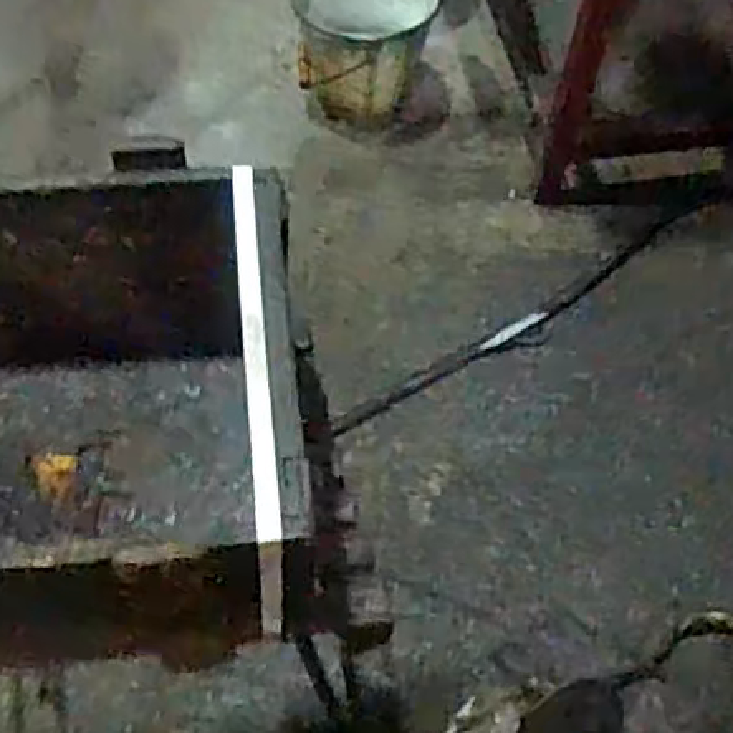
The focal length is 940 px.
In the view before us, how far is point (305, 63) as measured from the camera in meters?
1.709

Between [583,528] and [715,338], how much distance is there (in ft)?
1.447

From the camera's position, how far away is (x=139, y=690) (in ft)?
4.001

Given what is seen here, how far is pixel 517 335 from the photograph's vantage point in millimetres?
1511

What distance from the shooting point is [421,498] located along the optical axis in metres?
1.376

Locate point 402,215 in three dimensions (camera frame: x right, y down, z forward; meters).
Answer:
(0.064, -0.264, 1.653)

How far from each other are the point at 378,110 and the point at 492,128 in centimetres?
21.2

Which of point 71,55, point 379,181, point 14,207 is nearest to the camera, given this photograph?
point 14,207

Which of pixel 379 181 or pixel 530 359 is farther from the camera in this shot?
pixel 379 181

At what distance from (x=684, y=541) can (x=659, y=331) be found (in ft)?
1.173

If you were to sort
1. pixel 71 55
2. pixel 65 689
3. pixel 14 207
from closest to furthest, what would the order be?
pixel 14 207 < pixel 65 689 < pixel 71 55

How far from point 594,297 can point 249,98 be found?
29.90 inches

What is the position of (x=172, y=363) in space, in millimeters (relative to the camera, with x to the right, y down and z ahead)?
(-130, -2, 637)

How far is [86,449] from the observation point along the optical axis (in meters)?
0.613

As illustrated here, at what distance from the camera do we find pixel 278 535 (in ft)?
1.414

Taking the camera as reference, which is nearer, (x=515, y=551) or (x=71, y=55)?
(x=515, y=551)

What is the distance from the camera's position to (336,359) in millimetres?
1473

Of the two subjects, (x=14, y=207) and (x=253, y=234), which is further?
(x=14, y=207)

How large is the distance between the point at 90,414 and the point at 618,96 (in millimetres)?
1339

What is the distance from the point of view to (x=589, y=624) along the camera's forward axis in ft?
4.042

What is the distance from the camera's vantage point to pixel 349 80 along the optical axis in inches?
65.14

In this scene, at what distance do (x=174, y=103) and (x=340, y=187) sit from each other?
0.385 m

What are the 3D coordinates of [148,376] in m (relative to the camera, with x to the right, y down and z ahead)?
(-0.146, 0.007, 0.634)
